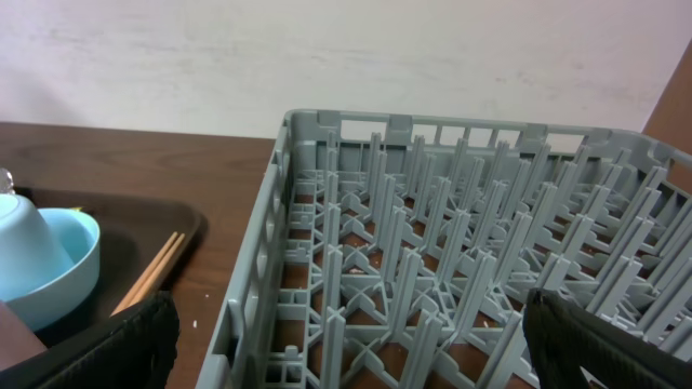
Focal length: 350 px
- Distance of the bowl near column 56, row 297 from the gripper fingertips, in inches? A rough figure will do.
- 11 inches.
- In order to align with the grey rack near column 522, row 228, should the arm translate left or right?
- Easy: right.
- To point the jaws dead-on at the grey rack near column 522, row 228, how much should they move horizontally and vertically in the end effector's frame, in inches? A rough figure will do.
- Shift 6 inches right and 3 inches down.
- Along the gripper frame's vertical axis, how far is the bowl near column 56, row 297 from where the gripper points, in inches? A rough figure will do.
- Move the gripper 4 inches down.
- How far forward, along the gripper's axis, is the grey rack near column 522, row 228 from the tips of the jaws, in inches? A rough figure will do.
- The grey rack near column 522, row 228: 7 inches.
